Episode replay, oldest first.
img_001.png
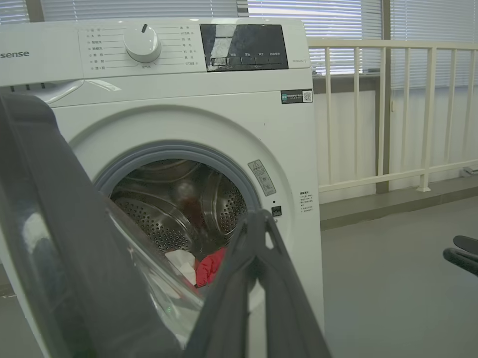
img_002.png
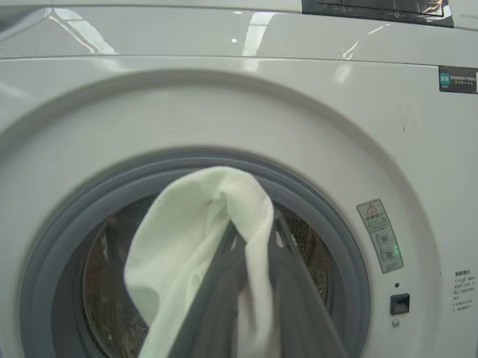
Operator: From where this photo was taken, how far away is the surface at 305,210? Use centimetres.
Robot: 21.1
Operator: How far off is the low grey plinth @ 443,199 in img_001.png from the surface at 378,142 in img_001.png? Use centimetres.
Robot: 54.1
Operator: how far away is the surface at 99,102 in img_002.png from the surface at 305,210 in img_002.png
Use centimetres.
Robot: 18.4
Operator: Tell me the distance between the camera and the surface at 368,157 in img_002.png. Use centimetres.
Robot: 20.9
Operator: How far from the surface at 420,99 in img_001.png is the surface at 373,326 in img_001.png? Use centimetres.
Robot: 136.5
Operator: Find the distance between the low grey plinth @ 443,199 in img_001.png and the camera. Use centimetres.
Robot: 136.7
